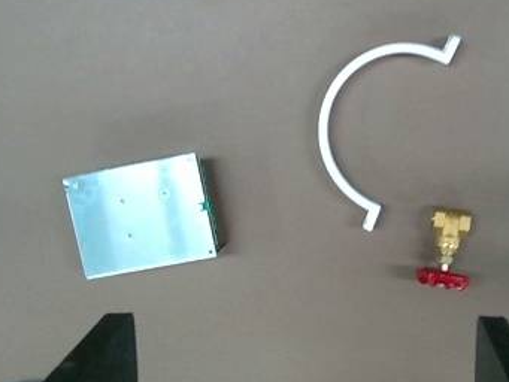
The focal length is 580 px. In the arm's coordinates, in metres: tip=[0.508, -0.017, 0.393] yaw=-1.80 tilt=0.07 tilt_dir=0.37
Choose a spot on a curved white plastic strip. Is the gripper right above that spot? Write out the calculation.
Curved white plastic strip: pixel (399, 48)
Going straight down, the gripper lands at: (347, 181)
Gap right in the picture ≈ 0.051 m
Gap up in the picture ≈ 0.122 m
Picture right, in the arm's axes = (cos(yaw), sin(yaw)) = (cos(-1.80), sin(-1.80)) = (-0.227, -0.974)
Picture up, in the arm's axes = (-sin(yaw), cos(yaw)) = (0.974, -0.227)
Move = gap right * picture right + gap up * picture up = 0.051 * (-0.227, -0.974) + 0.122 * (0.974, -0.227) = (0.107, -0.077) m
Goal = tip + move = (0.508, -0.017) + (0.107, -0.077) = (0.615, -0.094) m
Length of the move = sqrt(0.107^2 + (-0.077)^2) = 0.132 m
Lined up (within 0.02 m)? 0.132 >= 0.02, so no
